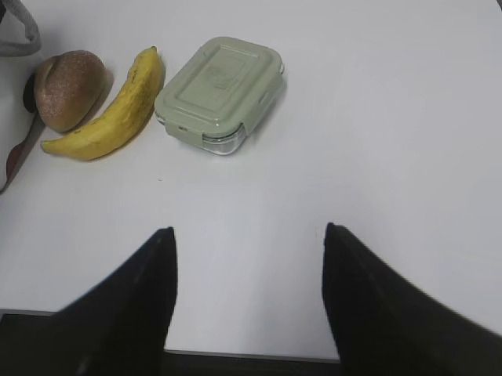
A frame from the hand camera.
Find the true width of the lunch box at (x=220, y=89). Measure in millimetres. 141 millimeters.
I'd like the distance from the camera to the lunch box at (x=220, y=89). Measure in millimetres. 401 millimeters.
